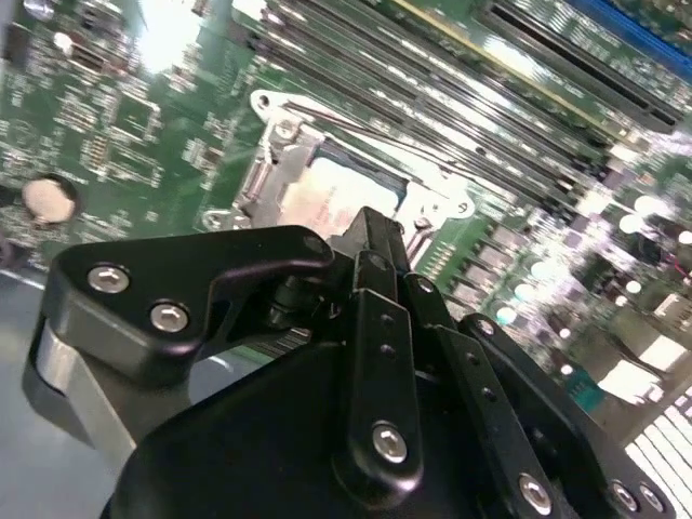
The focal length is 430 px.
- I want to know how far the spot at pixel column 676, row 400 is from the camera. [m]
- Approx. 0.185 meters.
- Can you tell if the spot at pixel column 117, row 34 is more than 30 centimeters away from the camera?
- No.
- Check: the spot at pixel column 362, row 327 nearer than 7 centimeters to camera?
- No.
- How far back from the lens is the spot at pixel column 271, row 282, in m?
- Approx. 0.103 meters.
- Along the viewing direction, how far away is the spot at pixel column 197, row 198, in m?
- Approx. 0.188 meters.
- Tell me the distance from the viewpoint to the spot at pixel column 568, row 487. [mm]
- Approx. 85 millimeters.
